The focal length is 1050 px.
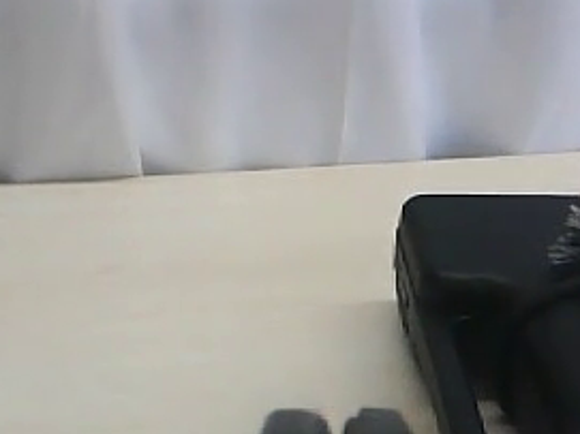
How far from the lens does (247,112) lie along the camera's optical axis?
2.275ft

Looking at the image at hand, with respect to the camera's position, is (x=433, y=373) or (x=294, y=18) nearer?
(x=433, y=373)

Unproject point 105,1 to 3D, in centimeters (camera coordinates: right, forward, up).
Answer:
(-10.8, 63.6, 12.7)

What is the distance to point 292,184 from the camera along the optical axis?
27.31 inches

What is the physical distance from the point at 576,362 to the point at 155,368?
199mm

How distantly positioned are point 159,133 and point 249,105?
2.39 inches

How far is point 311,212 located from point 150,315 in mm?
153

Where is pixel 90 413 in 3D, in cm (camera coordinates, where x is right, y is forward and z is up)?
(-8.8, 46.8, -8.7)

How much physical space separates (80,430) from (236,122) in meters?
0.29

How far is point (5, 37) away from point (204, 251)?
6.80 inches

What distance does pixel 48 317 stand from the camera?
0.54 meters

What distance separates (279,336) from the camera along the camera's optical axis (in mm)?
525

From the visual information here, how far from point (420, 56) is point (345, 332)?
0.25 metres

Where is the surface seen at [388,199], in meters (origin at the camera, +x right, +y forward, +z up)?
(0.064, 0.677, 0.011)

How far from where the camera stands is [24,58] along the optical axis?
64.2 centimetres

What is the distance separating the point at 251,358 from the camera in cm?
50.9

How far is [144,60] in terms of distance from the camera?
2.175ft

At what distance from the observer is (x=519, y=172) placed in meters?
0.72

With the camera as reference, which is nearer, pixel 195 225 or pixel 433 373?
pixel 433 373

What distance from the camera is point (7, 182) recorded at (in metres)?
0.68
